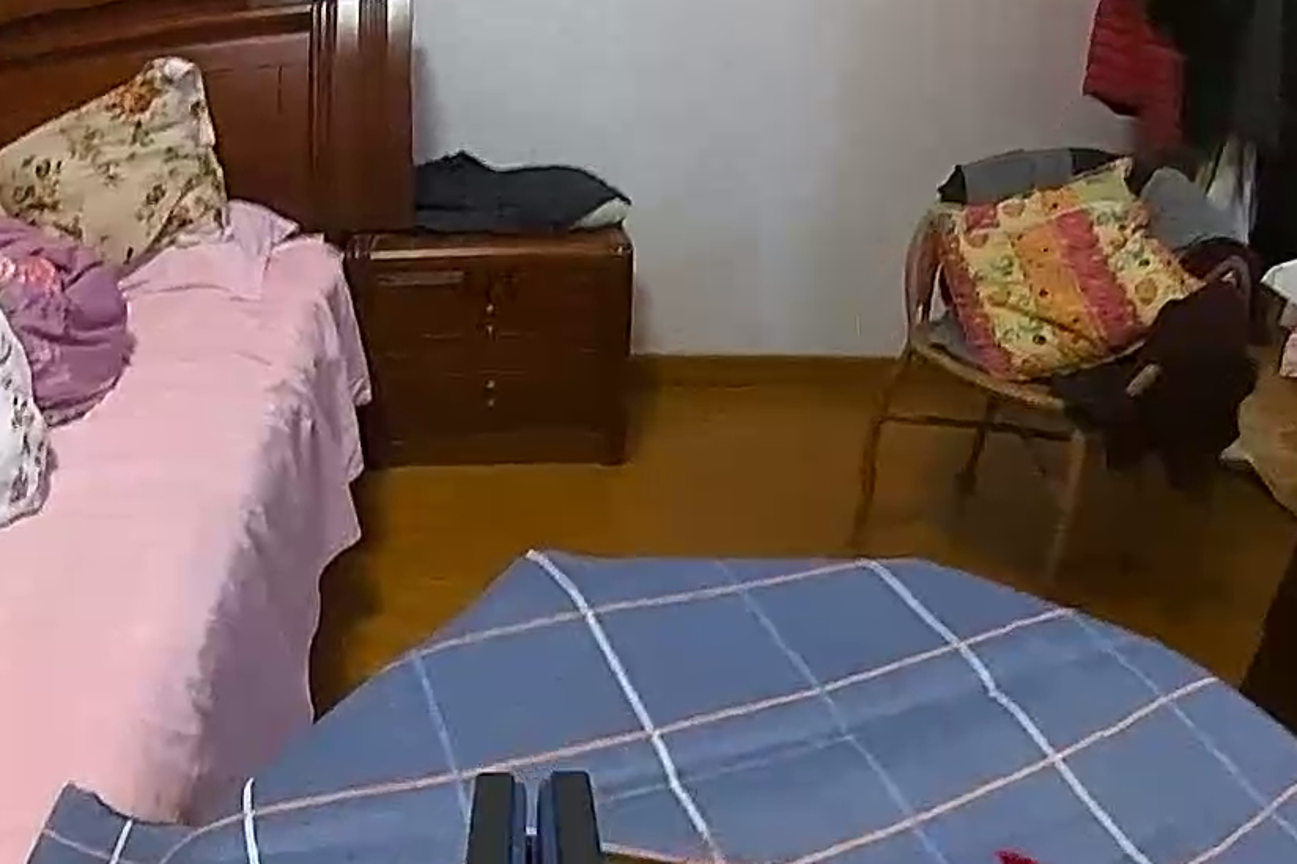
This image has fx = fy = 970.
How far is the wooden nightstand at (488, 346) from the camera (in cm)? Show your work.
Real size: about 43.9 cm
Edge pixels: (488, 235), (488, 460)
Apparent size = 460 - 235 = 225 px
Distance from the camera = focal length * real size / apparent size = 970 * 43.9 / 225 = 189.3 cm
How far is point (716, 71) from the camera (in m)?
1.909
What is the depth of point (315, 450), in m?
1.298
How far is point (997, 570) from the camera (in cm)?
161.8
